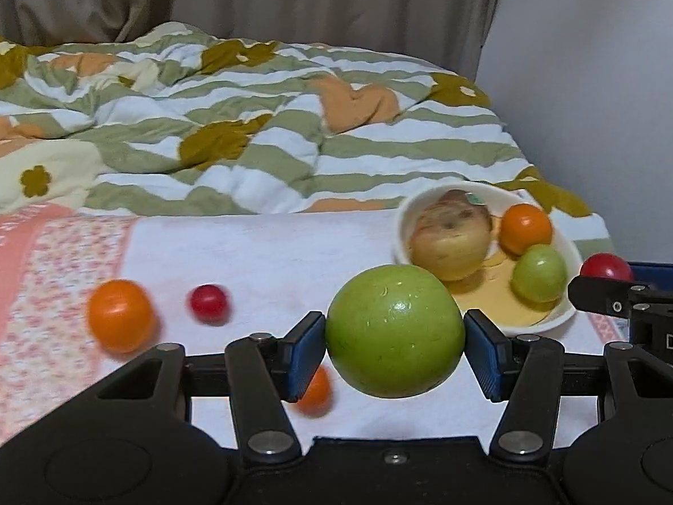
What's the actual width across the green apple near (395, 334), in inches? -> 1.8 in
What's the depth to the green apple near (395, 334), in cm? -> 12.8 cm
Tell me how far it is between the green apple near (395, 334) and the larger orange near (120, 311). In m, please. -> 0.236 m
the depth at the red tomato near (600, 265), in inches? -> 7.9 in
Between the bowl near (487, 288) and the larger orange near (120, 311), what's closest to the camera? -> the larger orange
